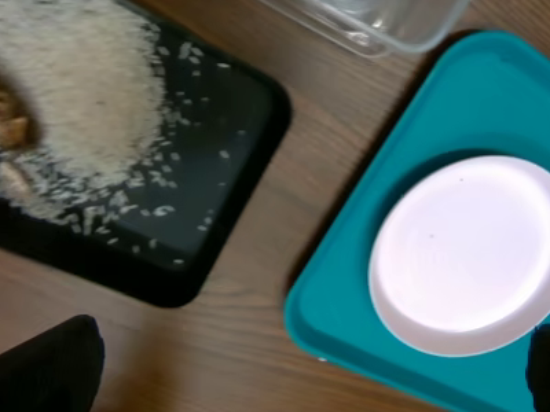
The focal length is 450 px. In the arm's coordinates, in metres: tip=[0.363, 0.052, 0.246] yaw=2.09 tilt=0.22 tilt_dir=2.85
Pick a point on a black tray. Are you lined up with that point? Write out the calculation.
Black tray: pixel (238, 125)
Where the gripper would land: (263, 127)
Error right in the image ≈ -0.017 m
Error up in the image ≈ 0.002 m
Image right, in the arm's axes = (cos(yaw), sin(yaw)) = (cos(2.09), sin(2.09)) = (-0.496, 0.868)
Image up, in the arm's axes = (-sin(yaw), cos(yaw)) = (-0.868, -0.496)
Move = error right * image right + error up * image up = -0.017 * (-0.496, 0.868) + 0.002 * (-0.868, -0.496) = (0.007, -0.016) m
New position = tip + move = (0.363, 0.052) + (0.007, -0.016) = (0.370, 0.036) m
Length of the move = sqrt(0.007^2 + (-0.016)^2) = 0.017 m
Lined up (within 0.02 m)? 0.017 < 0.02, so yes
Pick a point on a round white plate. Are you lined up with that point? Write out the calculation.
Round white plate: pixel (479, 236)
Where the gripper would land: (263, 127)
Error right in the image ≈ 0.179 m
Error up in the image ≈ -0.094 m
Image right, in the arm's axes = (cos(yaw), sin(yaw)) = (cos(2.09), sin(2.09)) = (-0.496, 0.868)
Image up, in the arm's axes = (-sin(yaw), cos(yaw)) = (-0.868, -0.496)
Move = error right * image right + error up * image up = 0.179 * (-0.496, 0.868) + (-0.094) * (-0.868, -0.496) = (-0.007, 0.202) m
New position = tip + move = (0.363, 0.052) + (-0.007, 0.202) = (0.356, 0.254) m
Length of the move = sqrt((-0.007)^2 + 0.202^2) = 0.202 m
Lined up (within 0.02 m)? 0.202 >= 0.02, so no
